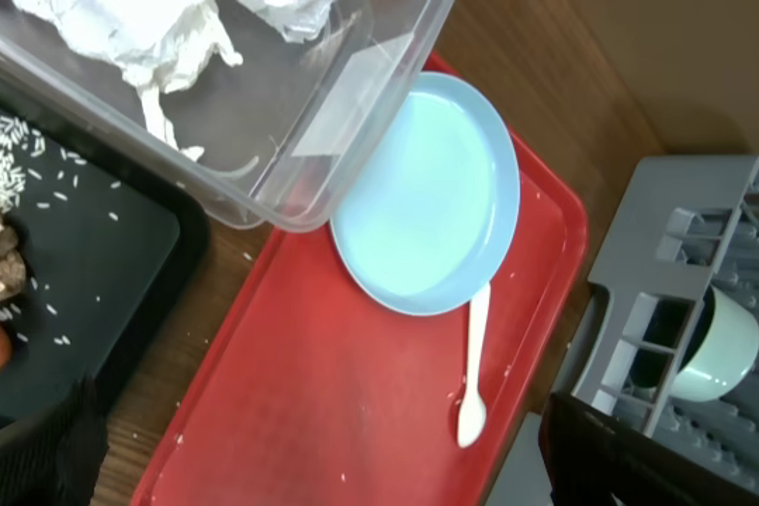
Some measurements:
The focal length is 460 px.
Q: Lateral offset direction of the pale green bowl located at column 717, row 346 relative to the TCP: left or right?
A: Right
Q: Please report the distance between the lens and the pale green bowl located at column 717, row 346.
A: 14.9 in
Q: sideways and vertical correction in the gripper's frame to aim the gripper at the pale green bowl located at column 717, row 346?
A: Right: 13.0 in, then down: 6.5 in
